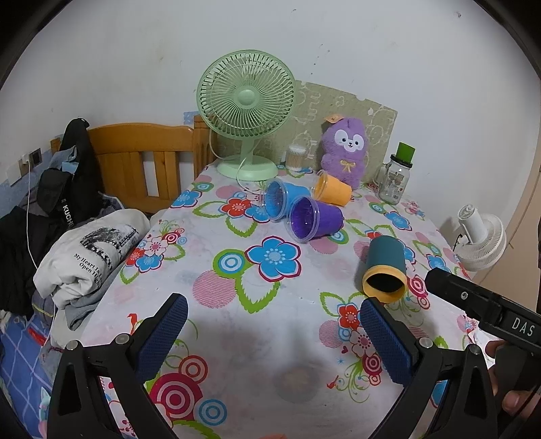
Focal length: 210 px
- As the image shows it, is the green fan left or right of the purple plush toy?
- Left.
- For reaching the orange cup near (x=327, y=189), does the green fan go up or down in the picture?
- Down.
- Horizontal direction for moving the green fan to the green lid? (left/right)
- Right.
